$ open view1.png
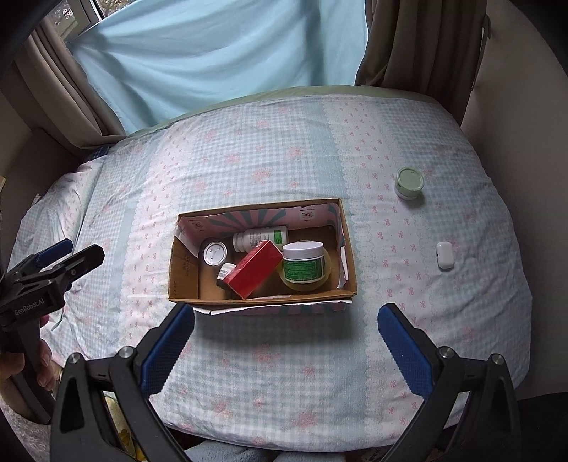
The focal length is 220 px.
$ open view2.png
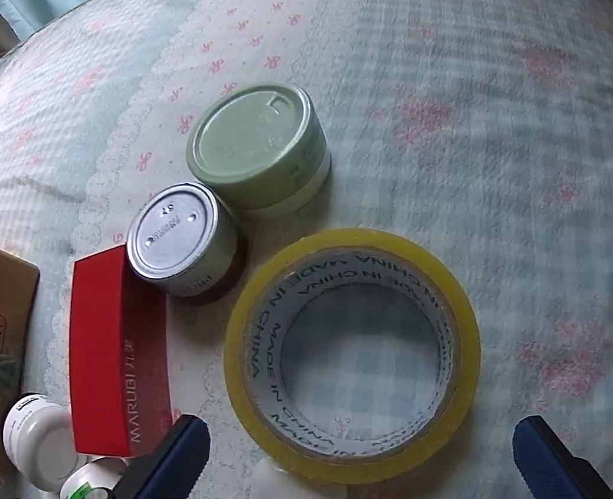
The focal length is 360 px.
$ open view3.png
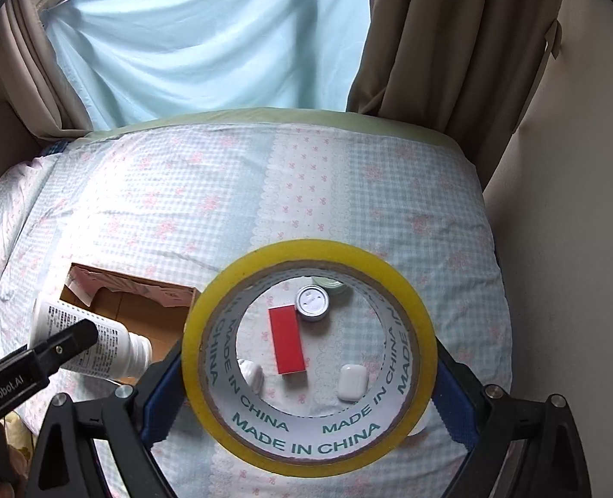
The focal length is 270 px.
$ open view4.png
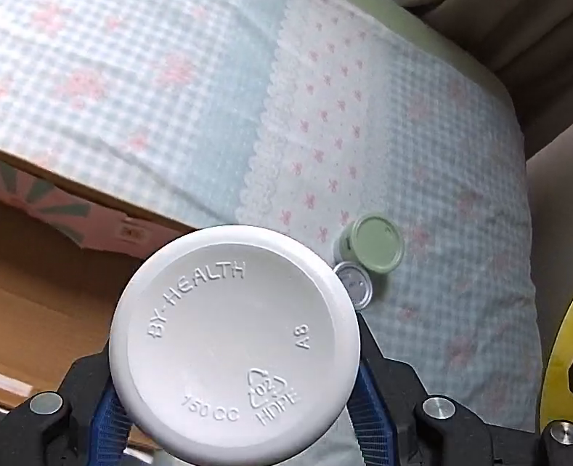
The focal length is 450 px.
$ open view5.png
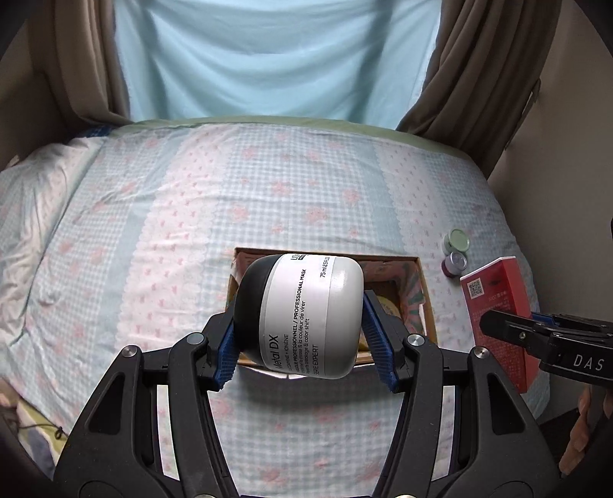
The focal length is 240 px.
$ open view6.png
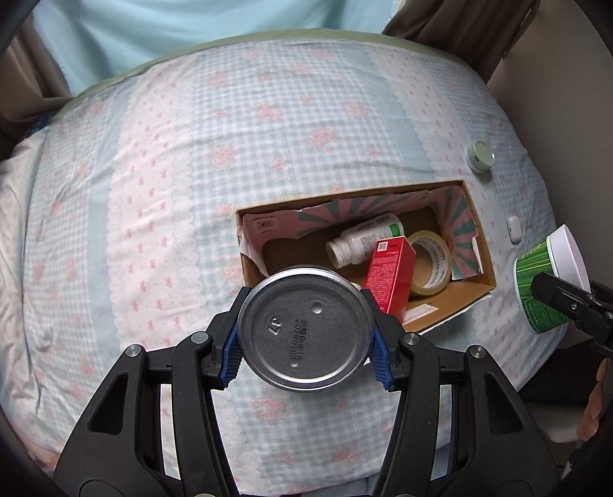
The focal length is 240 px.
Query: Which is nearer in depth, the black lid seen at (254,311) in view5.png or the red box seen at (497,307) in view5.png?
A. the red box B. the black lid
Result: B
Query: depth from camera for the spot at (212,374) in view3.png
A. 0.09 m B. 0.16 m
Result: A
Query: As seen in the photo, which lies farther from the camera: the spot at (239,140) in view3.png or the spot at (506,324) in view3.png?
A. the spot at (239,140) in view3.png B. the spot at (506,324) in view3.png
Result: A
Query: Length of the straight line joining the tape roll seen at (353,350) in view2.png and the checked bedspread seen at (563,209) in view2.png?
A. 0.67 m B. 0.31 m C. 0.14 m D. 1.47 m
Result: C
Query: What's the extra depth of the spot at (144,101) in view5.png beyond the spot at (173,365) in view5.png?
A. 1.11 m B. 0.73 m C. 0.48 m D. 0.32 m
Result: B
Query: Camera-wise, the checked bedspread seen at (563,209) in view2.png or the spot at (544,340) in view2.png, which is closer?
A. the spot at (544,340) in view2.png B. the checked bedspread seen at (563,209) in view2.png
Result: A
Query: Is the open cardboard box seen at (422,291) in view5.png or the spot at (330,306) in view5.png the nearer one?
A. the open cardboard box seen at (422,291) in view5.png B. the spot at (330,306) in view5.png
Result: B
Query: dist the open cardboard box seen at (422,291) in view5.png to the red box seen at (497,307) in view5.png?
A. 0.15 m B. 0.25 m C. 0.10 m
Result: B
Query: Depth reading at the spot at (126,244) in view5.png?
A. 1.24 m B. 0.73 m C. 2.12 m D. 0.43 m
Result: D
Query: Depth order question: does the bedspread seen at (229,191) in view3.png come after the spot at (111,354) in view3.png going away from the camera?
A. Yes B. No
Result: A
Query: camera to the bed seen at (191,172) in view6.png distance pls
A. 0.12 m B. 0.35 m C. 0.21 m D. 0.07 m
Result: B
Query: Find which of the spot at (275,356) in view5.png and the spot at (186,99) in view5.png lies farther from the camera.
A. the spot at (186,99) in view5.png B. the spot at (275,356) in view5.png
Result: A
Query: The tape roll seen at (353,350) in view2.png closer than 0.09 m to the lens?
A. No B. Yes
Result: A
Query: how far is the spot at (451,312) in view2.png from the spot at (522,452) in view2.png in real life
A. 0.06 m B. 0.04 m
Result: A
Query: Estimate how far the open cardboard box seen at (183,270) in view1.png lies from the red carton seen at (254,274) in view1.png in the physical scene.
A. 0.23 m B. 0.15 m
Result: B
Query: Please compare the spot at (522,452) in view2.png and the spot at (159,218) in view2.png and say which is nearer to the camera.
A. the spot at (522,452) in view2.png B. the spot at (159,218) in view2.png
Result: A
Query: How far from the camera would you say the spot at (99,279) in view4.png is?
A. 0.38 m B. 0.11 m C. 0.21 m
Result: A
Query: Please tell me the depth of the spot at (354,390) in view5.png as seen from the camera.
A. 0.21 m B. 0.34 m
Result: B
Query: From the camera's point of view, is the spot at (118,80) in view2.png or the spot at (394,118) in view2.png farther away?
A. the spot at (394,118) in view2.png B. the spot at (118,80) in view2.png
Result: B
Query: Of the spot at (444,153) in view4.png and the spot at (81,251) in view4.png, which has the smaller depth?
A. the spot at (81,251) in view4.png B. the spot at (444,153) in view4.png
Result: A
